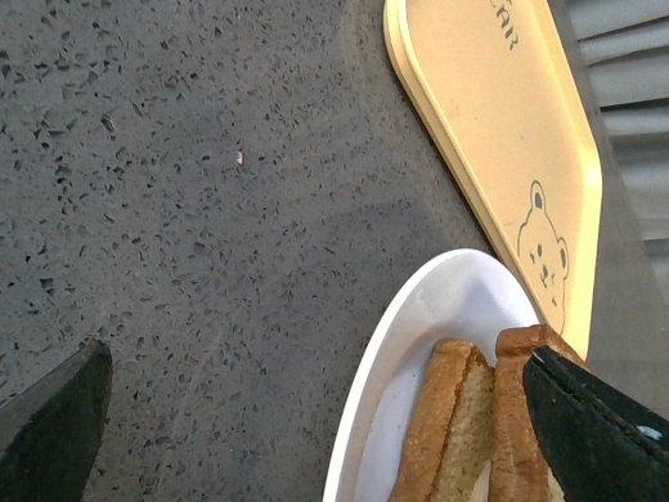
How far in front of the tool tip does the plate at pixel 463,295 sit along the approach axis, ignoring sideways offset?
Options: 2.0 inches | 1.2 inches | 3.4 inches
3.4 inches

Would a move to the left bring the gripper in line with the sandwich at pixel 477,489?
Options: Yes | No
No

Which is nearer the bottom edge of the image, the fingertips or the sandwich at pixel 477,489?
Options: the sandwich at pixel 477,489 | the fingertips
the sandwich at pixel 477,489

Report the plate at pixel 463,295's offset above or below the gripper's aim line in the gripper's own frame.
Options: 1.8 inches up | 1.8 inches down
1.8 inches down

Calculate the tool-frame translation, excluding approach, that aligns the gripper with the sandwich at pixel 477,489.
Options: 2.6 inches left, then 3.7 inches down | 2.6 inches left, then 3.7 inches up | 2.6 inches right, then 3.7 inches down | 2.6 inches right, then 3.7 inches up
2.6 inches right, then 3.7 inches down

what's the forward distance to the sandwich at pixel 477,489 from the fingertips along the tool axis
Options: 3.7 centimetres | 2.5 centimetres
3.7 centimetres

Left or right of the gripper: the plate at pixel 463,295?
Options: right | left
right

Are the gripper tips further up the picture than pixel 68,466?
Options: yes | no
yes

